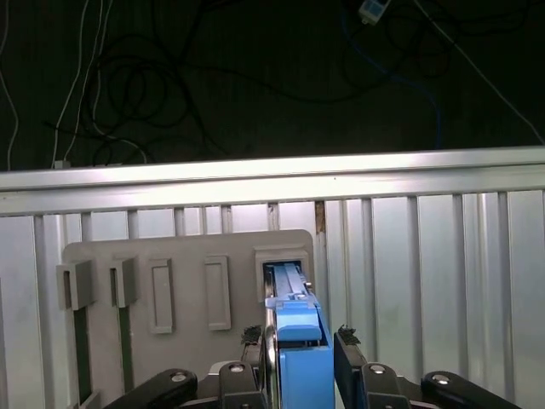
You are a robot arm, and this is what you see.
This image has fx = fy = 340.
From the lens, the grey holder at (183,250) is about 0.275 metres away.
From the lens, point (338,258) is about 0.287 metres away.
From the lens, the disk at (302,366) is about 0.128 metres away.
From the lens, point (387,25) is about 1.101 metres away.
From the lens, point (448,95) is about 1.113 metres away.
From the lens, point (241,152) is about 1.102 metres away.
